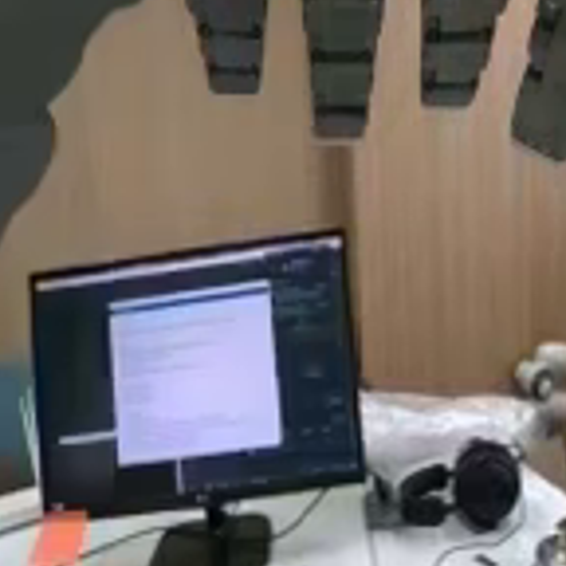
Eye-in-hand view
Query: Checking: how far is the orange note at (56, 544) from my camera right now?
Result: It's about 0.87 meters away.
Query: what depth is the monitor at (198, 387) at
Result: I'd estimate 0.92 meters.
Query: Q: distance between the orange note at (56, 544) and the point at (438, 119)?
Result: Just about 2.19 meters.
